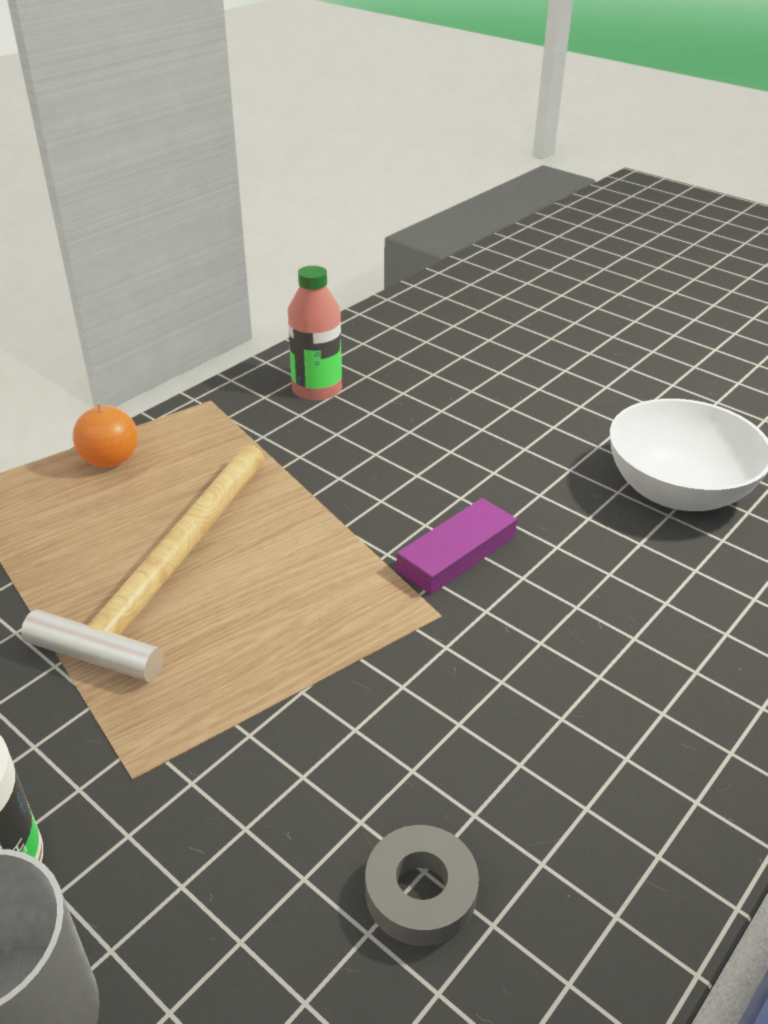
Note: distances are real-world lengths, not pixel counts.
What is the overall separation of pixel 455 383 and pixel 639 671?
0.441m

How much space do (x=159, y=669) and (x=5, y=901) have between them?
22.5 cm

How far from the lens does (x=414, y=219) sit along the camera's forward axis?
3311 millimetres

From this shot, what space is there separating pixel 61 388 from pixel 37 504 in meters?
1.644

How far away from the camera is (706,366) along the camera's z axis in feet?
3.609

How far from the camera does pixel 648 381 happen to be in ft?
3.519

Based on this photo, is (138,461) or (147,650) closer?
(147,650)

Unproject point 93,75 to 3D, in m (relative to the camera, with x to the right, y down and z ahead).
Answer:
(-0.594, -0.892, 1.940)

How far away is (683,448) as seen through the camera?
0.948 meters

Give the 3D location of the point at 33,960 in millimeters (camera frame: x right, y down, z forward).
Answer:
(-204, 261, 552)

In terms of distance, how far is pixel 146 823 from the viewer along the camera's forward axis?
24.69 inches

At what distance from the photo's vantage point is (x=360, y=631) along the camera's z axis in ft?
2.506

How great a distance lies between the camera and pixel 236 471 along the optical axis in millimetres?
889

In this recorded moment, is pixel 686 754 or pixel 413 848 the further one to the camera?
pixel 686 754

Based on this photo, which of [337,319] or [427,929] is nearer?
[427,929]

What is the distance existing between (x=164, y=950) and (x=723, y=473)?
0.655 m

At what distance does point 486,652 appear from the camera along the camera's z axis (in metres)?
0.749
